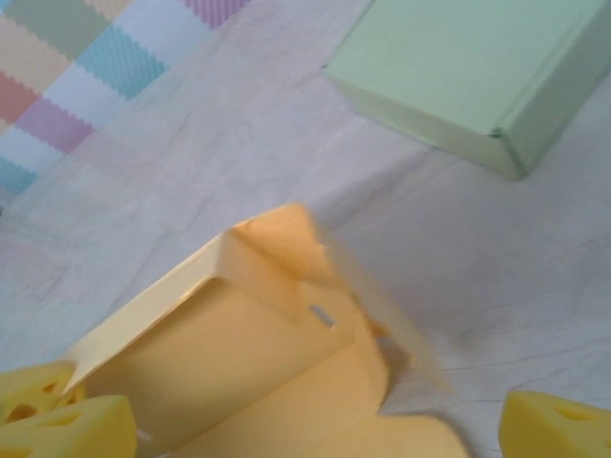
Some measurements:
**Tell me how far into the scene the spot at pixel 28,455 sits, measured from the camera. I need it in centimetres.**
Estimated at 6.7 cm.

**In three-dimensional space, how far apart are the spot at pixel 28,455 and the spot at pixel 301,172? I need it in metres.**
~0.292 m

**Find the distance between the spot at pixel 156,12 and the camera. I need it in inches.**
Maybe 21.6 in.

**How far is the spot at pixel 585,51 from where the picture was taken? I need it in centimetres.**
21.0 cm from the camera.

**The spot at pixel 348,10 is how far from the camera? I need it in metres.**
0.392 m or so.

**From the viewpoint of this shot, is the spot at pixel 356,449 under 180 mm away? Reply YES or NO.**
NO

